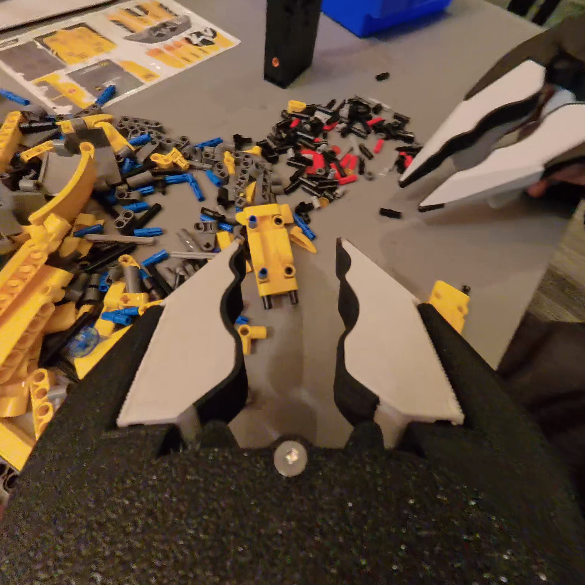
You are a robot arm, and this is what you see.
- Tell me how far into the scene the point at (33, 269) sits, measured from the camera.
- About 14.0 cm.
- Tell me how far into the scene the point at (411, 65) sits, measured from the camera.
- About 31.2 cm.
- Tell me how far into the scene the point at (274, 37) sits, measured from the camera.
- About 23.4 cm.
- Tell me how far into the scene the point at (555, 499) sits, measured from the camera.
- About 5.3 cm.
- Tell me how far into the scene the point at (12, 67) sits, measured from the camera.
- About 23.5 cm.
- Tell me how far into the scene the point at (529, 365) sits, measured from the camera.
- About 26.3 cm.
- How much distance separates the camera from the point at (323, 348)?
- About 17.6 cm.
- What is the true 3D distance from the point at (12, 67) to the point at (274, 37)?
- About 22.4 cm.
